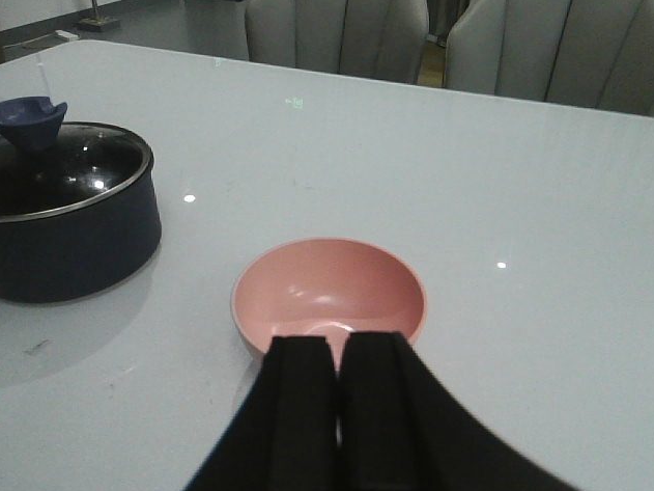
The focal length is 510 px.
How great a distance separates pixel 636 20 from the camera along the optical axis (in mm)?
976

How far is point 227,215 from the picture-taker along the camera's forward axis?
533 millimetres

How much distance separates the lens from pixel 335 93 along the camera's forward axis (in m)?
0.817

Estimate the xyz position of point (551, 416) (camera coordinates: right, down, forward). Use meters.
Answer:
(0.150, 0.114, 0.346)

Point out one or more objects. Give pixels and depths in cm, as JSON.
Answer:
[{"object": "bowl", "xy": [329, 292], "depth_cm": 41.1}]

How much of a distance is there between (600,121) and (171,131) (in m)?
0.603

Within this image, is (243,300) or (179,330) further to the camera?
(179,330)

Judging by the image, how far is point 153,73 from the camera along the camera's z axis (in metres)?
0.886

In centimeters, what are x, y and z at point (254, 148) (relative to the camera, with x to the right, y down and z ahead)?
(-9.4, -12.5, 65.9)

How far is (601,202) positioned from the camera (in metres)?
0.559

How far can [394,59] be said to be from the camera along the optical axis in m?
1.171

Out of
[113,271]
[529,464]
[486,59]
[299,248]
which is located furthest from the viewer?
[486,59]

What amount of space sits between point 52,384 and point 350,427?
347mm

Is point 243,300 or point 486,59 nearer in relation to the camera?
point 243,300

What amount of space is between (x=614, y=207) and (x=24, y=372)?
571 millimetres

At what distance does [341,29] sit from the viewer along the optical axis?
1262 mm

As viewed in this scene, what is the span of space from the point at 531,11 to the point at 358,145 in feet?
2.178

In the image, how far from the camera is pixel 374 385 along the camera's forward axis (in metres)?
0.097
